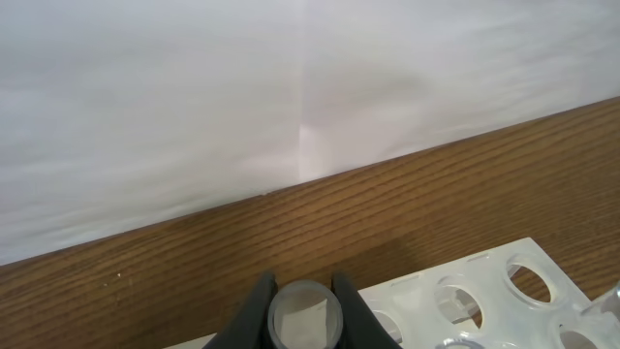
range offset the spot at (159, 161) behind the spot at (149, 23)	5.8 cm
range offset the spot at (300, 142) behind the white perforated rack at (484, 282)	13.1 cm
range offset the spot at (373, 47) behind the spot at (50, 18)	7.0 cm
